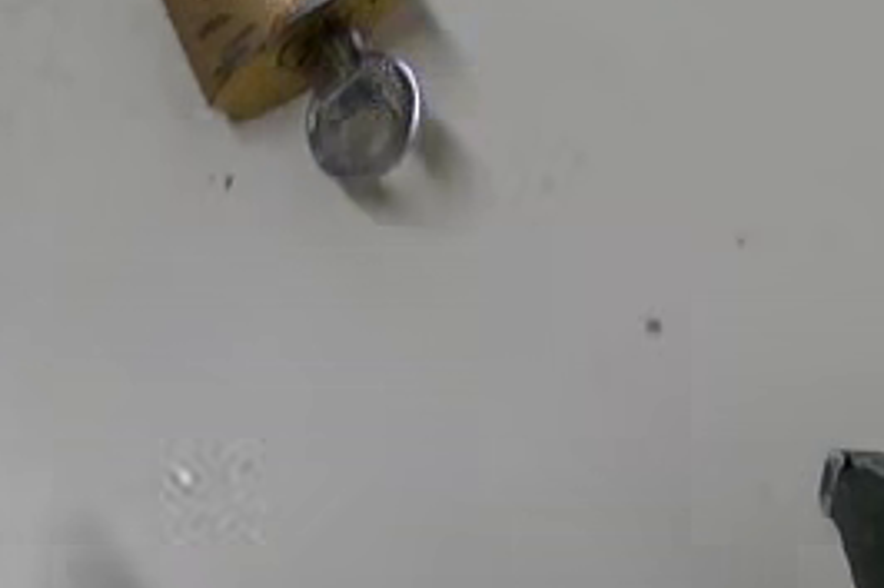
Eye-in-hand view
Determine the physical width of the key at (360, 114). I need it in centimeters. Answer: 1.2
